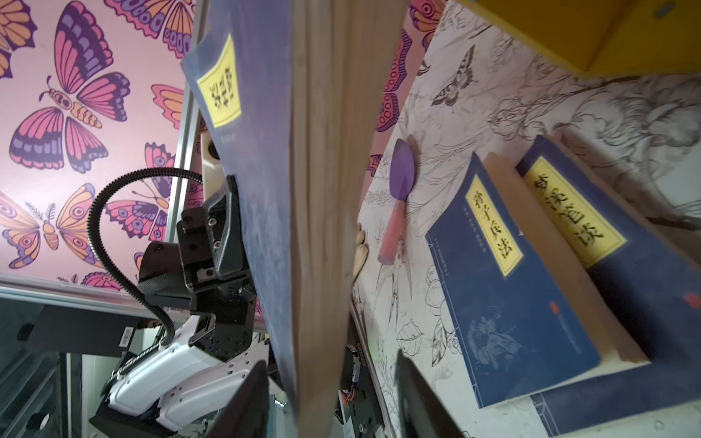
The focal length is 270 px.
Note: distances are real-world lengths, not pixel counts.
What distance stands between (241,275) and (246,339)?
13.9cm

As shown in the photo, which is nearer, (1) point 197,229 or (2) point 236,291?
(1) point 197,229

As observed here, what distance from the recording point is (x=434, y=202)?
398mm

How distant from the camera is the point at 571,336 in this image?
18.0 cm

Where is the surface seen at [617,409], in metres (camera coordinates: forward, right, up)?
(0.179, 0.161, -0.108)

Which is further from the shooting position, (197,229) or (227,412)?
(197,229)

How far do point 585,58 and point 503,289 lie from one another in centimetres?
18.9

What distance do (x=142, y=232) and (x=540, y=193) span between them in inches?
29.46

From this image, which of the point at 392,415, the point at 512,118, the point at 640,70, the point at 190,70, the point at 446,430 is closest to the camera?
the point at 446,430

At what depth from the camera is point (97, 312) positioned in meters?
0.732

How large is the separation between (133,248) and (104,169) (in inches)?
7.24

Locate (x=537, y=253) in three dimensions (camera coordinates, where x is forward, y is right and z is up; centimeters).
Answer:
(20.6, 13.2, -2.3)

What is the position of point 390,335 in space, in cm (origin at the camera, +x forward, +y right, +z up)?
(42.1, 5.9, -16.5)

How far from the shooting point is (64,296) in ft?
2.001

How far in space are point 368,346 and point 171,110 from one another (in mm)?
561

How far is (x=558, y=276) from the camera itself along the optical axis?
0.639ft

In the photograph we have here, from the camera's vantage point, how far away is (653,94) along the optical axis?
0.687 ft

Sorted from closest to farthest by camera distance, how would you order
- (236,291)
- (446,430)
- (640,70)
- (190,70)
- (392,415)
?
(446,430), (190,70), (640,70), (236,291), (392,415)

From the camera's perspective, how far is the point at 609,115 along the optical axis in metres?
0.230

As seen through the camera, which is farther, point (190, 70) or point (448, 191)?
point (448, 191)

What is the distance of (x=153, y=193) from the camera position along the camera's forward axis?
0.579m

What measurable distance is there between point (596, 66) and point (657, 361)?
20.3 cm

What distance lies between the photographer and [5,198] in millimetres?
519
